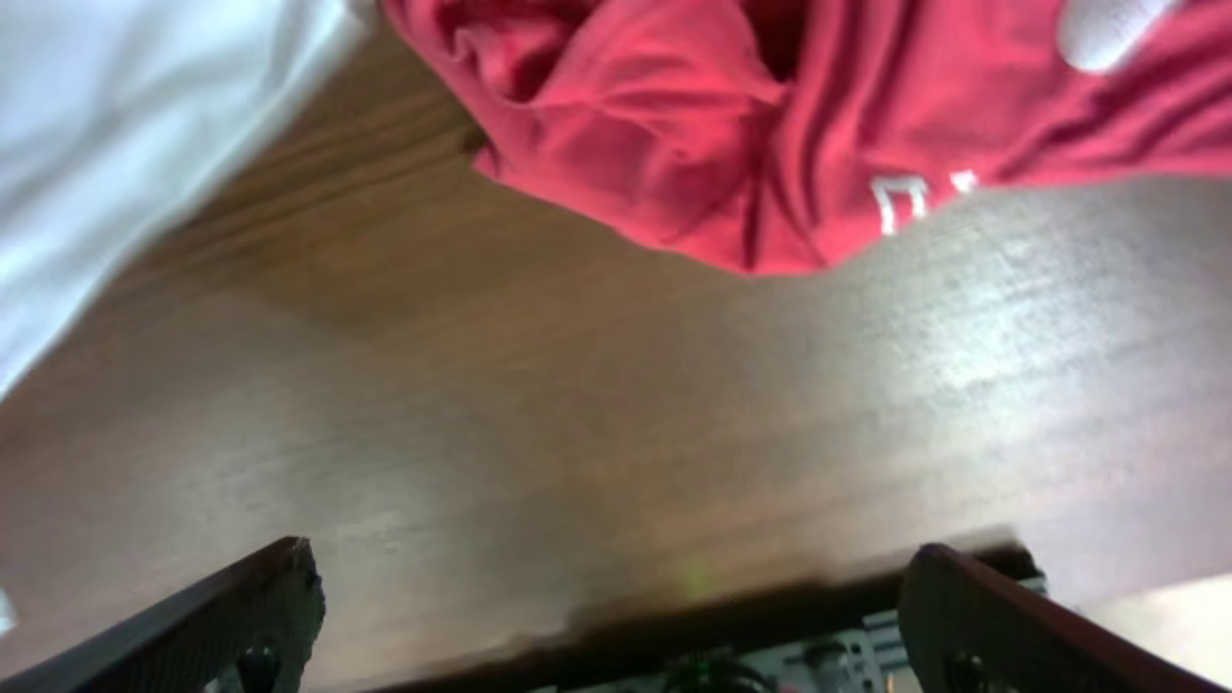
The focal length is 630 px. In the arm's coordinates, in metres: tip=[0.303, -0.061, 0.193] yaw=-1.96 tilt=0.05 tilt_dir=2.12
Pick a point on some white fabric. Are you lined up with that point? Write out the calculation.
White fabric: at (151, 85)
Going straight down, the gripper lands at: (625, 237)
Offset right in the image: about -0.200 m
Offset up in the image: about 0.054 m
Image right, in the arm's axes = (cos(yaw), sin(yaw)) = (cos(-1.96), sin(-1.96)) = (-0.379, -0.925)
Image up, in the arm's axes = (-sin(yaw), cos(yaw)) = (0.925, -0.379)
Move = offset right * image right + offset up * image up = -0.200 * (-0.379, -0.925) + 0.054 * (0.925, -0.379) = (0.126, 0.165) m
Goal = tip + move = (0.303, -0.061) + (0.126, 0.165) = (0.429, 0.104) m
Length of the move = sqrt(0.126^2 + 0.165^2) = 0.208 m
Lined up (within 0.02 m)? 0.208 >= 0.02, so no
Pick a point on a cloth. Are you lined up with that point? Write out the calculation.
Cloth: at (755, 128)
Going straight down, the gripper lands at: (625, 237)
Offset right in the image: about 0.050 m
Offset up in the image: about 0.040 m
Image right, in the arm's axes = (cos(yaw), sin(yaw)) = (cos(-1.96), sin(-1.96)) = (-0.379, -0.925)
Image up, in the arm's axes = (-sin(yaw), cos(yaw)) = (0.925, -0.379)
Move = offset right * image right + offset up * image up = 0.050 * (-0.379, -0.925) + 0.040 * (0.925, -0.379) = (0.018, -0.061) m
Goal = tip + move = (0.303, -0.061) + (0.018, -0.061) = (0.321, -0.122) m
Length of the move = sqrt(0.018^2 + (-0.061)^2) = 0.064 m
Lined up (within 0.02 m)? 0.064 >= 0.02, so no
